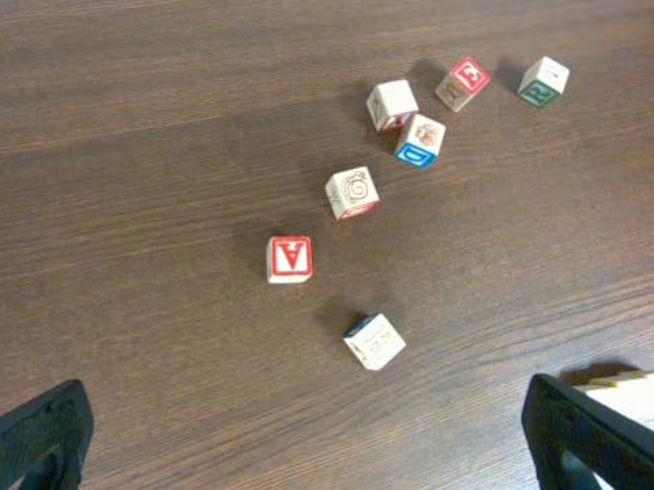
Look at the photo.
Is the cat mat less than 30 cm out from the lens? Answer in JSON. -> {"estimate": null}
depth from camera for the green-marked cube
[cm] Answer in JSON. -> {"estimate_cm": 43}
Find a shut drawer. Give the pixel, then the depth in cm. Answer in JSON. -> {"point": null, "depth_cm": null}
